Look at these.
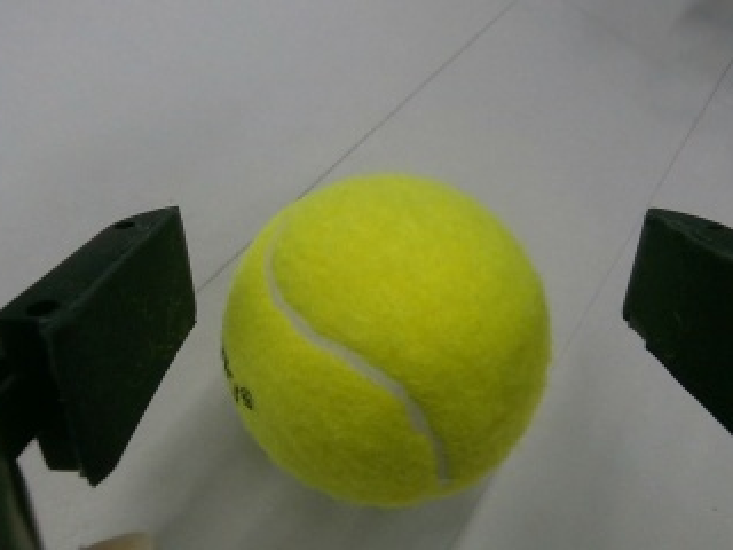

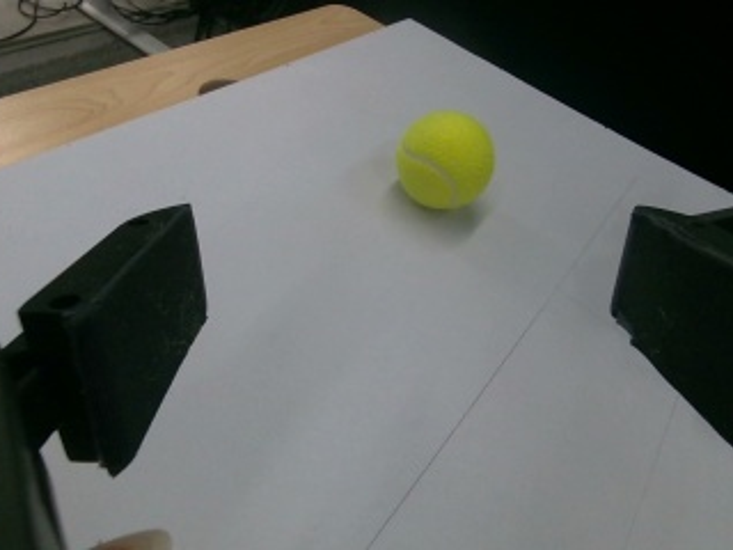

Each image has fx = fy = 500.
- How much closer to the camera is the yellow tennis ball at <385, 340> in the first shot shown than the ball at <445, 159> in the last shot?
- 0.239 metres
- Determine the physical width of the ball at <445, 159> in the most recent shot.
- 0.063 metres
